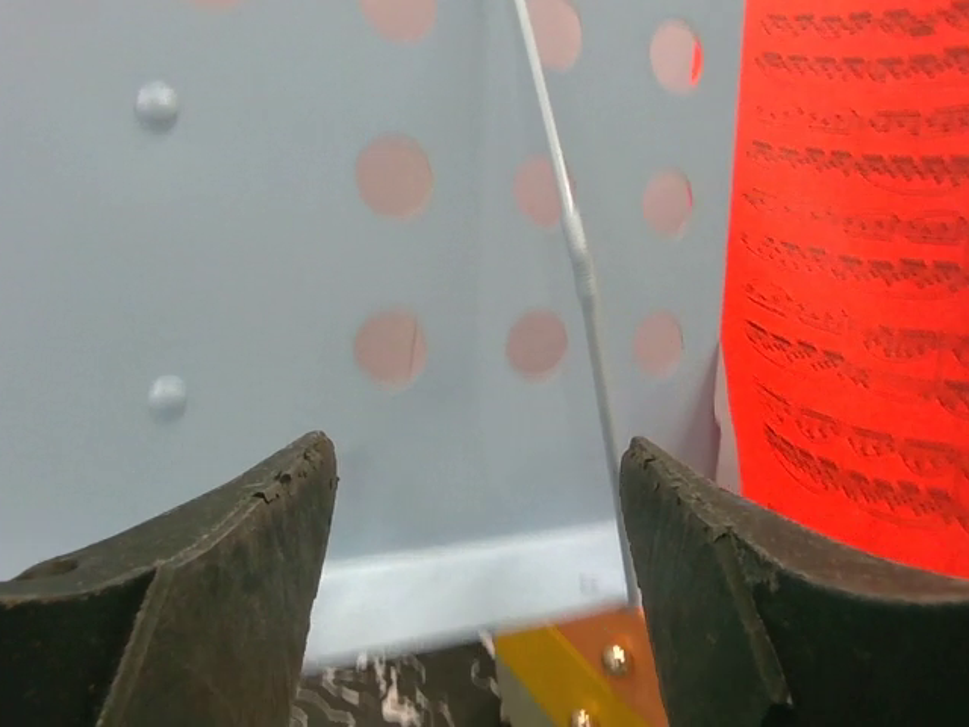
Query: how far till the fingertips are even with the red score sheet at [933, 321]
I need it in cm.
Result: The along-axis distance from the fingertips to the red score sheet at [933, 321] works out to 10.6 centimeters.
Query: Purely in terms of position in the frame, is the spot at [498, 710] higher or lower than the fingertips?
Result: In the frame, the spot at [498, 710] appears lower than the fingertips.
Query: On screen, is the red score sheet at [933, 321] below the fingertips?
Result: No.
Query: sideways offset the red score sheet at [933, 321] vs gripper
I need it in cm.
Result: Measured sideways from the fingers, the position of the red score sheet at [933, 321] is 18.9 centimeters right.
